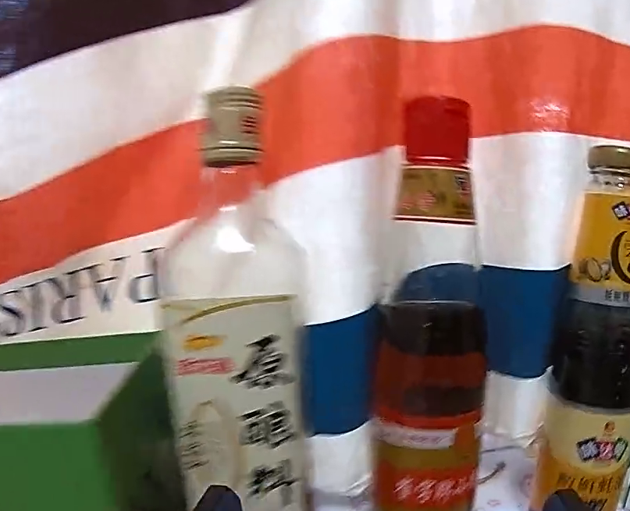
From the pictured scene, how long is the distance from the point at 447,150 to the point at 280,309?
109mm

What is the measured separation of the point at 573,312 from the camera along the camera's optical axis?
0.764 feet

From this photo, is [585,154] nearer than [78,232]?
Yes

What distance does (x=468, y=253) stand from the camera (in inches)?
9.15

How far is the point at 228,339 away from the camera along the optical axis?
0.667 ft

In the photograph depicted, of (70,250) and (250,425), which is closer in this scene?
(250,425)

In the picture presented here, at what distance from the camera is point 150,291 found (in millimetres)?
288

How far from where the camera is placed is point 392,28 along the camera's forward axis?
24.5 cm

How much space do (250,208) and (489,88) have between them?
151 mm

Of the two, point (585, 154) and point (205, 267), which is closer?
point (205, 267)

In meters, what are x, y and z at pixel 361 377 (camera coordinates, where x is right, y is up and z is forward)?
(0.024, -0.064, 0.245)

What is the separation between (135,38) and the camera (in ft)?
0.786

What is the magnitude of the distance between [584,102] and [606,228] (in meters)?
0.075

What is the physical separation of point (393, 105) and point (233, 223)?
0.103 m

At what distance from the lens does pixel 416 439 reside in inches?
8.56

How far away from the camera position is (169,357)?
0.205 meters

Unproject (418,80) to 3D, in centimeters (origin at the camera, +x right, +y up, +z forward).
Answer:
(5.5, 10.3, 26.1)

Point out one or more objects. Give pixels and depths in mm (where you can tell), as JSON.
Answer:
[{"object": "open green box", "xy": [1, 470], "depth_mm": 142}, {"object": "red-capped bottle", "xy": [430, 392], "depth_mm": 219}, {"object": "clear cooking-wine bottle", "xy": [243, 376]}, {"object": "striped cloth", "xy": [469, 79], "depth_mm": 260}]
